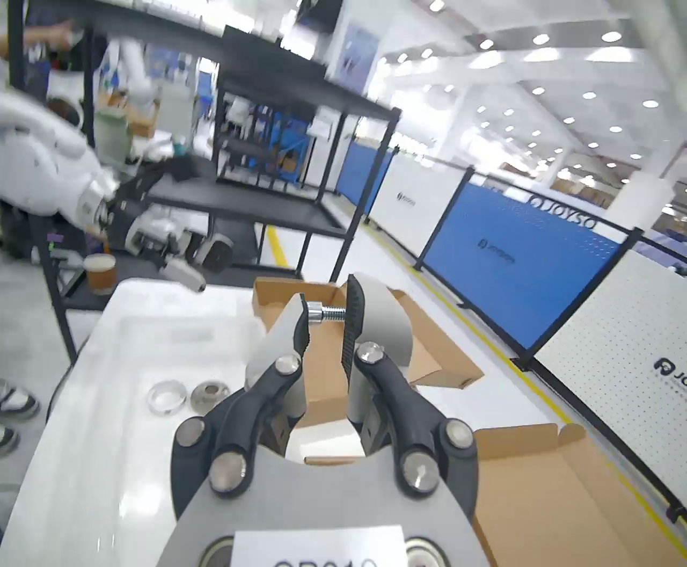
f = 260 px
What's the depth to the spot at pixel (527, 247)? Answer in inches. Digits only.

71.6

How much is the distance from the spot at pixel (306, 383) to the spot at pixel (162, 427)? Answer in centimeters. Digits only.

21.0

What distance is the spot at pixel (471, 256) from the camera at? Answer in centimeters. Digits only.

219.7

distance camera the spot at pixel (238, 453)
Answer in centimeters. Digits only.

6.0

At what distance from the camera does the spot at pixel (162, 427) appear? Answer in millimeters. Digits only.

321

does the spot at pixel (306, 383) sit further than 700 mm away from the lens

no

